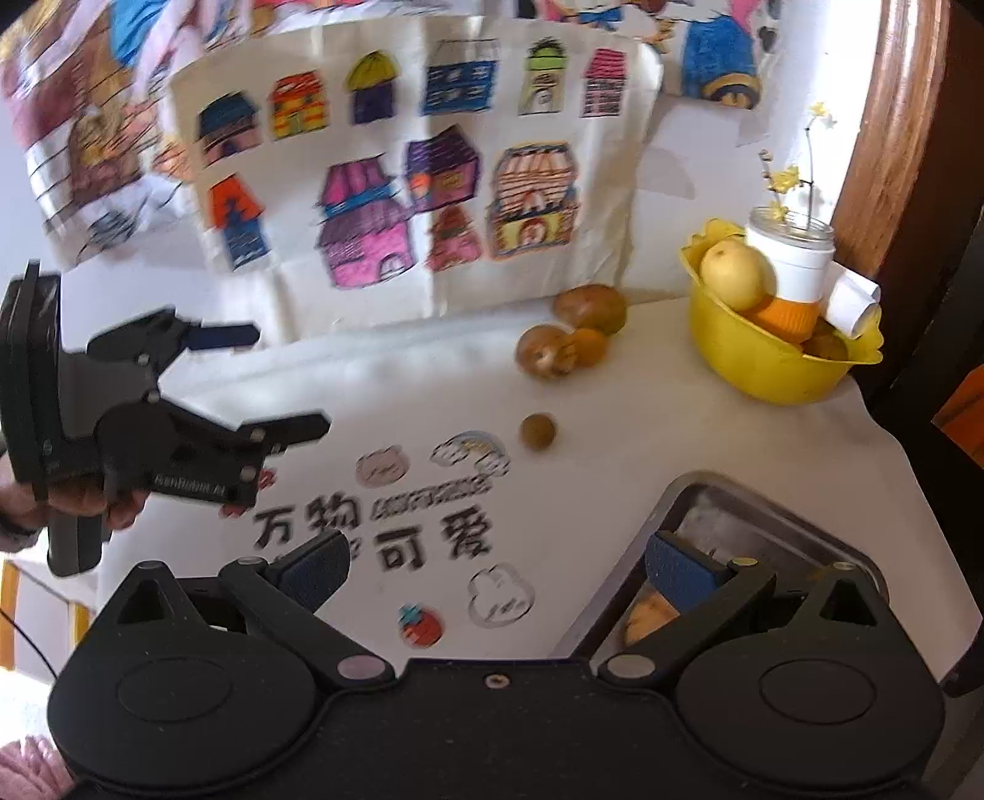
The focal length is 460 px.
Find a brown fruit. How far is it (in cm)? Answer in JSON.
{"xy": [596, 306], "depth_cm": 39.9}
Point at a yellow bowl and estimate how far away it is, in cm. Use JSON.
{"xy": [753, 359], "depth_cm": 33.4}
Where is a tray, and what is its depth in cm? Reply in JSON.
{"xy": [722, 517], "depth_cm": 30.9}
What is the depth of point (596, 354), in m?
0.399
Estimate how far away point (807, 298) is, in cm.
30.8
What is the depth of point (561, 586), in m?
0.283
